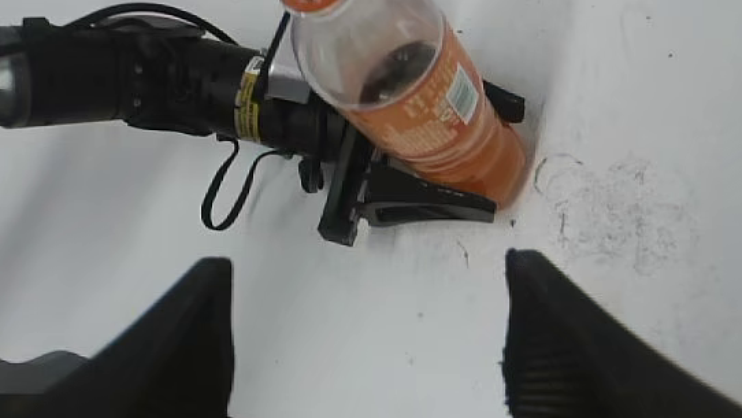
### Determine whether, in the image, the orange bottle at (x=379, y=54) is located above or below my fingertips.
In the image, the orange bottle at (x=379, y=54) is above the fingertips.

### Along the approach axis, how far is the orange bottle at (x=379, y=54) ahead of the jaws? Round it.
That'd be 0.14 m.

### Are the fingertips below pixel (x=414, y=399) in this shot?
No.

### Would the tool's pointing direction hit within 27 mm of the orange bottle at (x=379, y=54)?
Yes.

